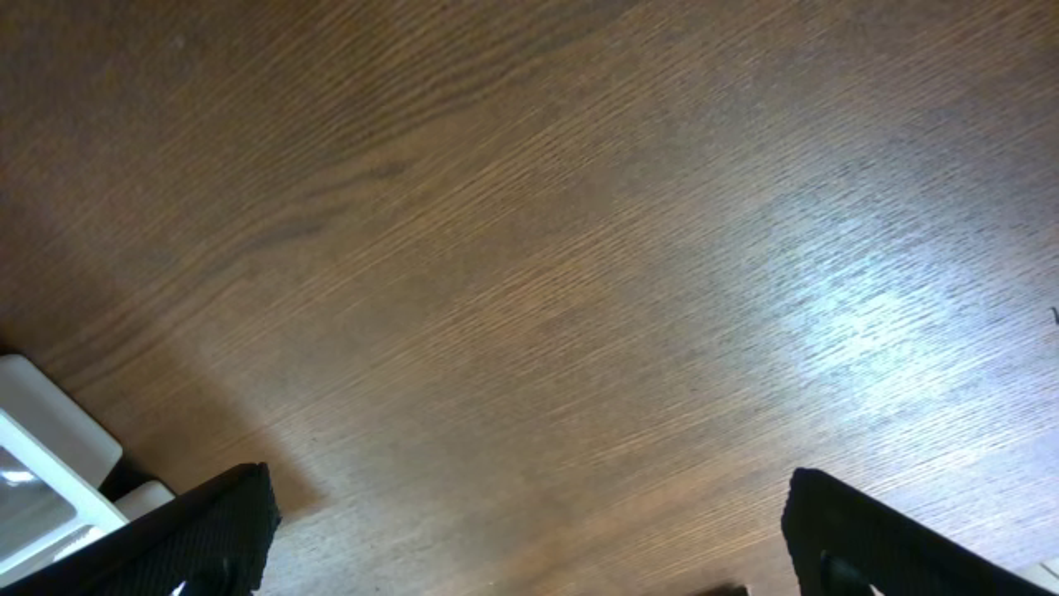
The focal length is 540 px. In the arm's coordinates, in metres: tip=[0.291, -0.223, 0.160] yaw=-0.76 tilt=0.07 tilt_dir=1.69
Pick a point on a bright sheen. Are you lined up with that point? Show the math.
Bright sheen: at (876, 315)
Going straight down, the gripper lands at: (546, 235)
Error right in the picture ≈ 0.159 m
Error up in the picture ≈ -0.035 m
Picture right, in the arm's axes = (cos(yaw), sin(yaw)) = (cos(-0.76), sin(-0.76)) = (0.725, -0.689)
Picture up, in the arm's axes = (-sin(yaw), cos(yaw)) = (0.689, 0.725)
Move = error right * picture right + error up * picture up = 0.159 * (0.725, -0.689) + (-0.035) * (0.689, 0.725) = (0.091, -0.135) m
Goal = tip + move = (0.291, -0.223) + (0.091, -0.135) = (0.382, -0.358) m
Distance to move = sqrt(0.091^2 + (-0.135)^2) = 0.163 m
Lined up (within 0.02 m)? 0.163 >= 0.02, so no
